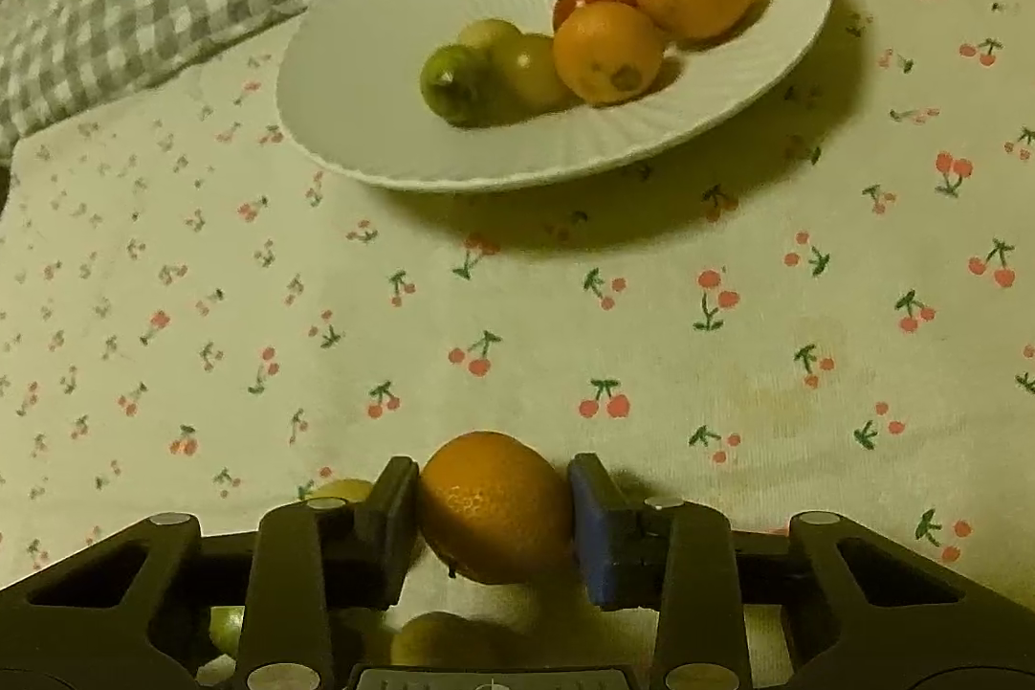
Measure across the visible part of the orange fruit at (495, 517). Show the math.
Physical size ~ 2.9 cm
Endpoints: (493, 432), (497, 585)
Size in pixels = sqrt((497 - 493)**2 + (585 - 432)**2) = 153 px
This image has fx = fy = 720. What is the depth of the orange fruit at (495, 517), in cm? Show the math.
Depth = focal length * physical size / size in pixels = 720 * 2.9 / 153 = 13.6 cm
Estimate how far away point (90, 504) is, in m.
0.233
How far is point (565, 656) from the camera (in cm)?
14.8
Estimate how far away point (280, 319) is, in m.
0.249
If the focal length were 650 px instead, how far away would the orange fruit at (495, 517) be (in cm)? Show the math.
Depth = focal length * physical size / size in pixels = 650 * 2.9 / 153 = 12.3 cm
